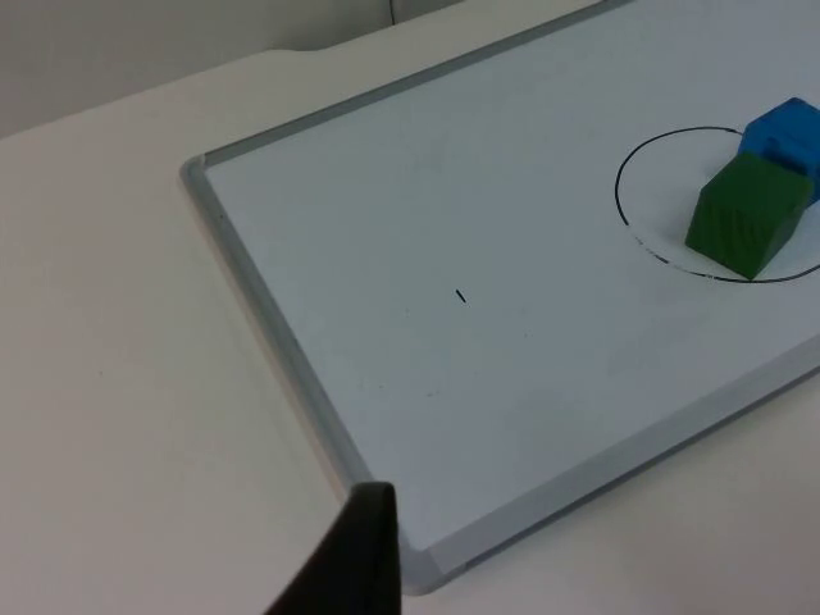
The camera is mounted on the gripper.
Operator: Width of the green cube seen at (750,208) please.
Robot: 0.064m.
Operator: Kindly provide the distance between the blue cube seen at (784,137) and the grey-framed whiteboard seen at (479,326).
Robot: 0.225m.
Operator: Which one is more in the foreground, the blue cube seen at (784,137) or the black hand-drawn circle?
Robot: The blue cube.
